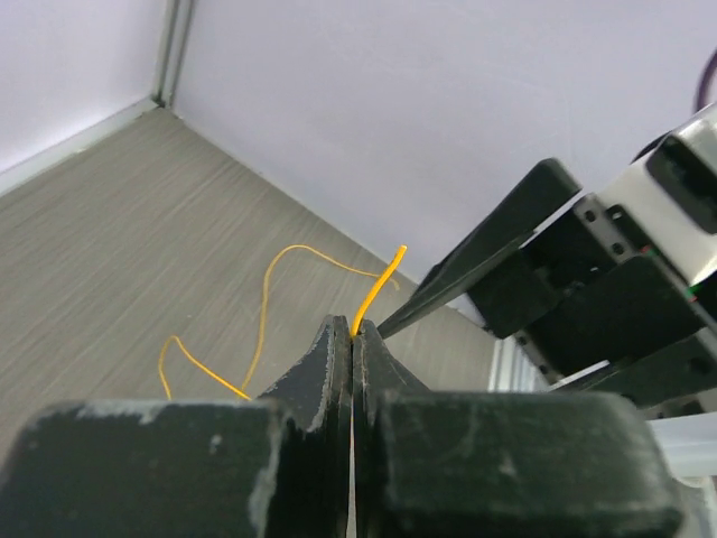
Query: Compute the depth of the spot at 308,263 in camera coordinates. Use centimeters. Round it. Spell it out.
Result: Sixty-nine centimetres
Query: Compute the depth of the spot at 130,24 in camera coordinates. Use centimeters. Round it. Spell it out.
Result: Sixty centimetres
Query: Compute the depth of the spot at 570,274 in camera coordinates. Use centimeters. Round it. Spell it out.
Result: Twenty-three centimetres
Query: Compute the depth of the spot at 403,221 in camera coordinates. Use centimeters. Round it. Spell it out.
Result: Seventy-seven centimetres
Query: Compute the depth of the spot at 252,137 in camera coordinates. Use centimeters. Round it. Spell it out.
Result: Seventy-six centimetres
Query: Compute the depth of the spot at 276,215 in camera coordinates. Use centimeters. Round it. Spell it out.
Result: Seventy-one centimetres
